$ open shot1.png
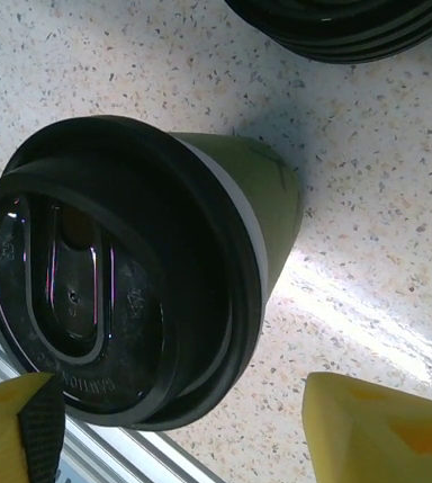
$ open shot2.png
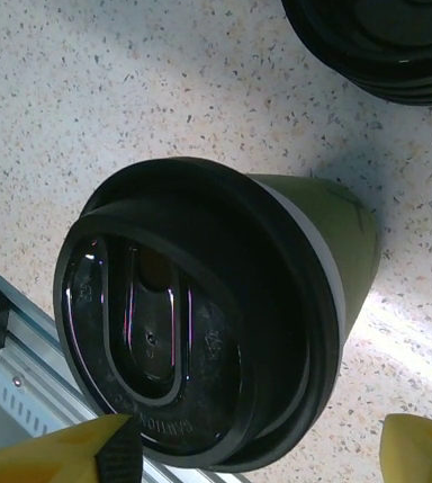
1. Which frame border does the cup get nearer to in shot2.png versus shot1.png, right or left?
right
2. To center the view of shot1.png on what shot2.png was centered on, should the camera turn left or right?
left
